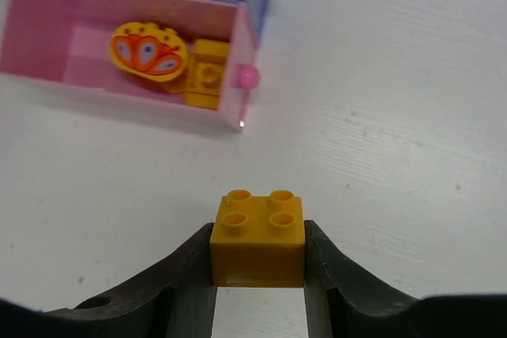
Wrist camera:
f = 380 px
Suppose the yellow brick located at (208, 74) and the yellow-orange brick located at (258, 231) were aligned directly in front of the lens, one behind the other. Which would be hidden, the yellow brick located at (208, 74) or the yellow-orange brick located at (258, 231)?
The yellow brick.
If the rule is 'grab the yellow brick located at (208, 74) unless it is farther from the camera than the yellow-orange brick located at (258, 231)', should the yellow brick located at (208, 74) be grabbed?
No.
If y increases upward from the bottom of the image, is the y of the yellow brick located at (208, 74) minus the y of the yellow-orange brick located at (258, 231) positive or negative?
Positive.
